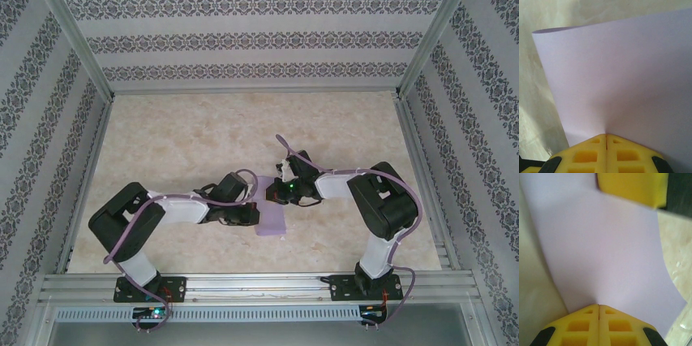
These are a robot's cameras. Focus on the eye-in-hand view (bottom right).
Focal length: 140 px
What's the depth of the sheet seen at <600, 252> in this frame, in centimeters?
8.9
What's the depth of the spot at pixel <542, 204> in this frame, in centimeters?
6.3
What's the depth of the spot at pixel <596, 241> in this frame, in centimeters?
8.6
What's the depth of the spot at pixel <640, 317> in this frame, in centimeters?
13.1
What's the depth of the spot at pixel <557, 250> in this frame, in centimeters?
7.1
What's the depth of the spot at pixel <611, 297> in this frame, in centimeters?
10.2
